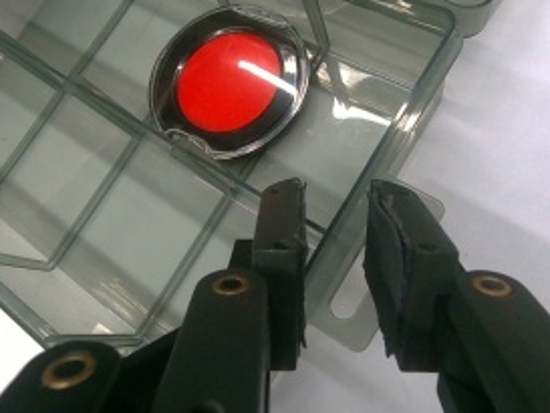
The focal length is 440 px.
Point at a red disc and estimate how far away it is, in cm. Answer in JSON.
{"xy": [230, 81], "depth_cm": 15.8}
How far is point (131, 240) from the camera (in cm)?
16.2
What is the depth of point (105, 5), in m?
0.197
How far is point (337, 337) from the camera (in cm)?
13.6
